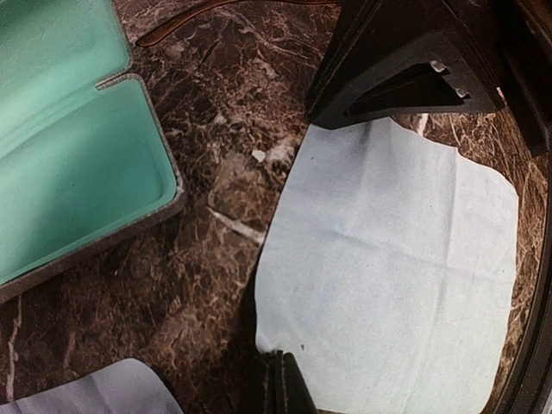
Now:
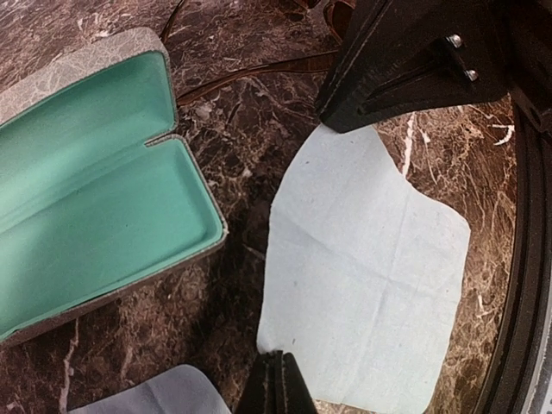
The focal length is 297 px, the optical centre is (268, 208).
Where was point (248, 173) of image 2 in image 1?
[222, 120]
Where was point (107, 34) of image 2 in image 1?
out of view
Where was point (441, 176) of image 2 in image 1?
[465, 136]
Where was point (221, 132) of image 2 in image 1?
[192, 73]
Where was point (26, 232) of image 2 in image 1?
out of view
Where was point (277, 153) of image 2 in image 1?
[260, 96]
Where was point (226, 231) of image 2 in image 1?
[180, 190]
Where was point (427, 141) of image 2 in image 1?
hidden
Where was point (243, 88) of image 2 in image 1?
[224, 25]
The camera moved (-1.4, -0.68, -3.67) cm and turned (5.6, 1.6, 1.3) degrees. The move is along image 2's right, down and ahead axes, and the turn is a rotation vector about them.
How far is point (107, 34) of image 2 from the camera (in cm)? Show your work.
In image 1: out of view, so can't triangulate
Depth by eye ≈ 19.9 cm
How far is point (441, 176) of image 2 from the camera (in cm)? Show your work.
In image 1: (465, 136)
Lens distortion: too large to triangulate
Depth by eye ≈ 18.2 cm
